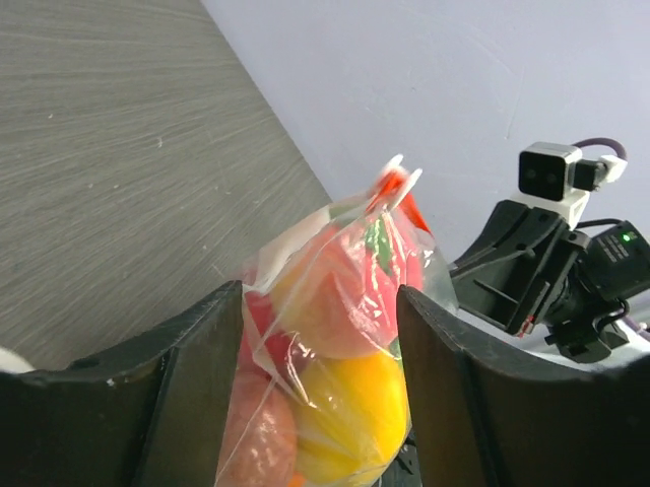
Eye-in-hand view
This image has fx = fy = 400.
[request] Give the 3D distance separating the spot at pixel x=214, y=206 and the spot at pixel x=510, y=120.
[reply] 20.9 inches.
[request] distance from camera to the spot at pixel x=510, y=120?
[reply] 26.4 inches.
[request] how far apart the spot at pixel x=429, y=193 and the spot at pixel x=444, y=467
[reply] 27.9 inches.
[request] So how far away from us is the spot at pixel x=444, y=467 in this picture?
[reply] 3.0 inches.
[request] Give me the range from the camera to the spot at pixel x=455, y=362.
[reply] 3.1 inches.
